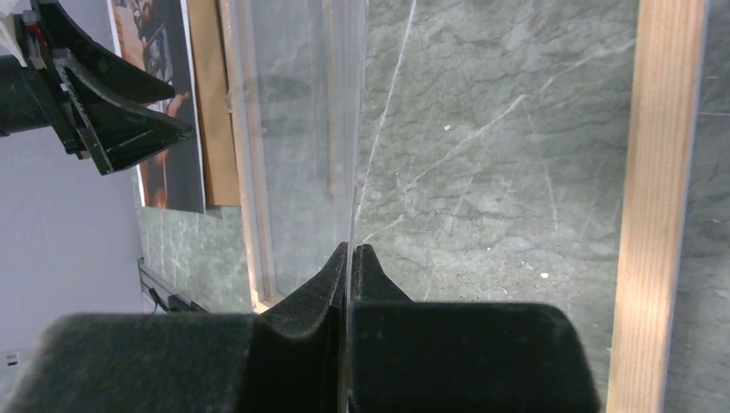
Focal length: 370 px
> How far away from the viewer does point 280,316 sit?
75 millimetres or so.
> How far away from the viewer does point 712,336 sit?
148 millimetres or so.
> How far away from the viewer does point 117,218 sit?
732 millimetres or so.
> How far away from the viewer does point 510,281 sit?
205 millimetres or so.
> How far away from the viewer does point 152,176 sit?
600 millimetres or so.
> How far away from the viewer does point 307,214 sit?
328 millimetres or so.
